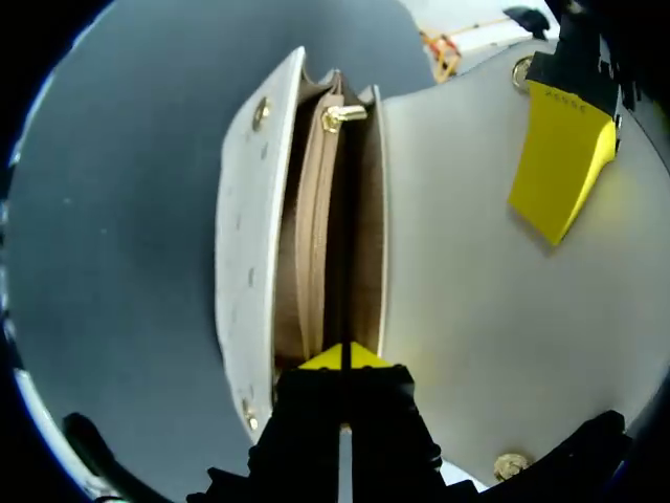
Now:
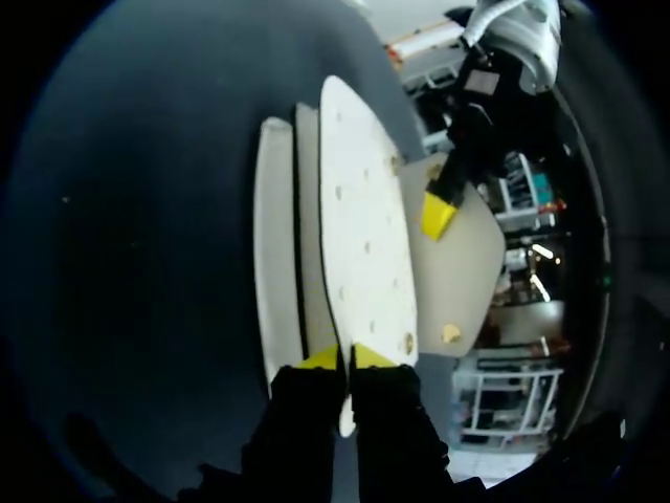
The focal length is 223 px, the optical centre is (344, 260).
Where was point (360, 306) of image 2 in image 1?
[228, 304]
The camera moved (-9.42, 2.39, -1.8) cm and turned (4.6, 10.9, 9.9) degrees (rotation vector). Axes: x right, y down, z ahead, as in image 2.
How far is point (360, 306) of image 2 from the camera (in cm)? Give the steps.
Match in image 1: (228, 304)
Lens distortion: too large to triangulate
Depth by eye ≈ 12.0 cm
